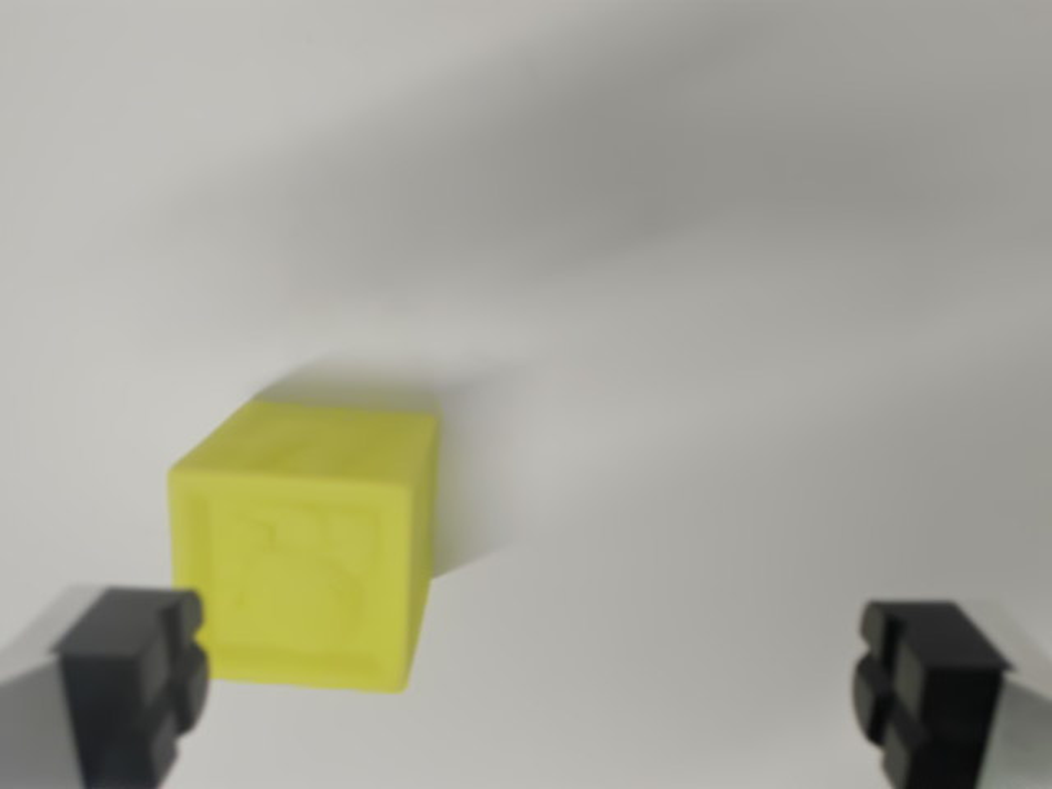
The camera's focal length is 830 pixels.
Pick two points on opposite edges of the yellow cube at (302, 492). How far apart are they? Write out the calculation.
Real size ≈ 8.2 cm
Edge pixels: (294, 685), (308, 376)
Size in the image = √((308 - 294)² + (685 - 376)²) = 309 px
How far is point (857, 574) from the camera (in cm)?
24.2
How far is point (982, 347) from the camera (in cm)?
22.4
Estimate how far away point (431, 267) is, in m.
0.22
